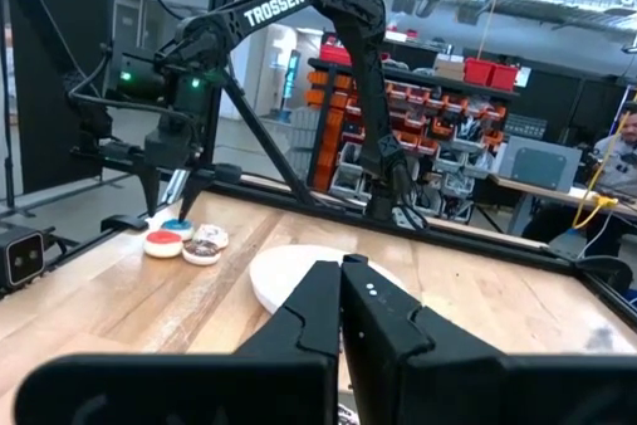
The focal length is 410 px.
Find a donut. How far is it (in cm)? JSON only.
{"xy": [163, 242], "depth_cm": 51.6}
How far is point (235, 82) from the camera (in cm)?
75.4
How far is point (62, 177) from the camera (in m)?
2.722
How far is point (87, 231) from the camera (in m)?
2.206
